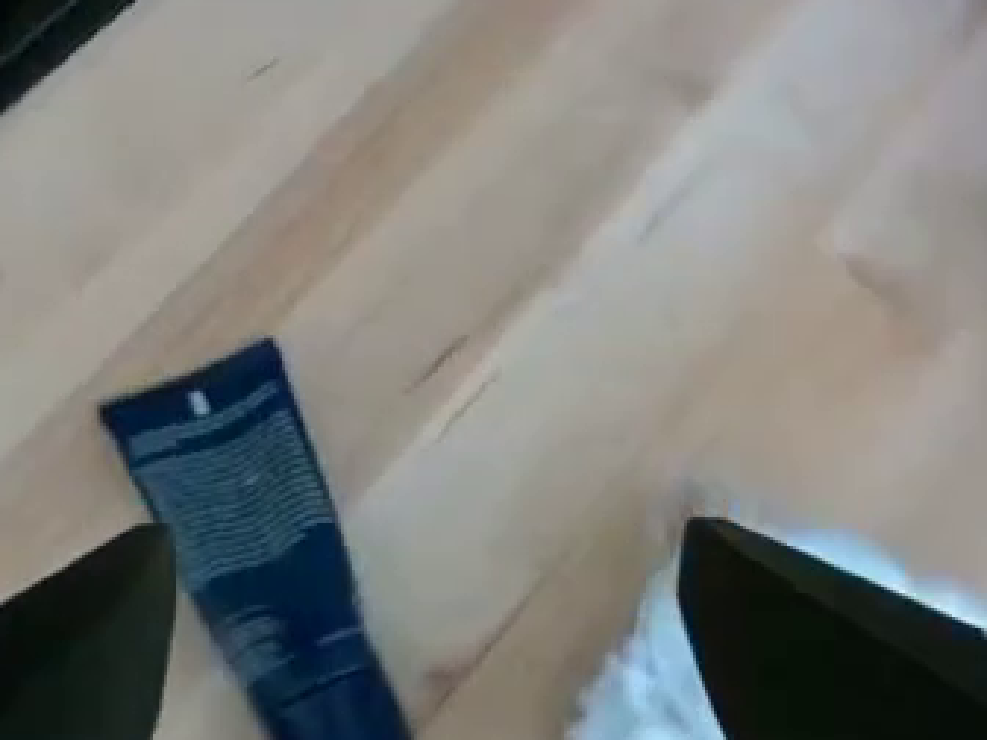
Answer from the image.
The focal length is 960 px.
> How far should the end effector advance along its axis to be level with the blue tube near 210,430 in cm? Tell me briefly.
About 11.4 cm along the axis.
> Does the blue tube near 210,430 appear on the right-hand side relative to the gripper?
No.
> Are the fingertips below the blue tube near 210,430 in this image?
Yes.
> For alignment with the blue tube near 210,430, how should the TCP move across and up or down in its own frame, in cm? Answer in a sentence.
It's 4.6 cm left and 2.7 cm down.
